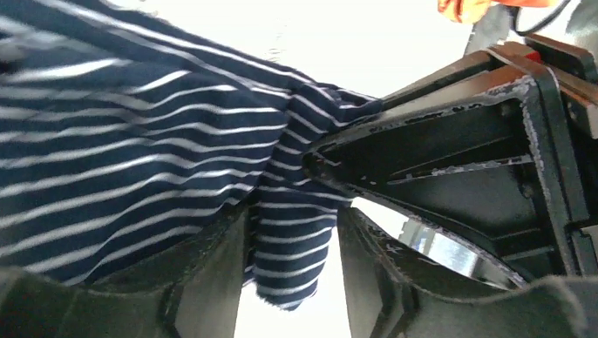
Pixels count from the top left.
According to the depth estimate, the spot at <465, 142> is 4.9 in from the camera.
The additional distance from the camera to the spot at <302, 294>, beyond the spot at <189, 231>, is 1.3 in.
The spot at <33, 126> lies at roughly 3.4 in from the camera.
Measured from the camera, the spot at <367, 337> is 3.5 in away.
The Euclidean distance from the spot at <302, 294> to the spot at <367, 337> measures 2.9 in.
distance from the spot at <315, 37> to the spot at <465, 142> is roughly 3.0 in
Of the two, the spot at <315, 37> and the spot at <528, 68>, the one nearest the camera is the spot at <528, 68>.
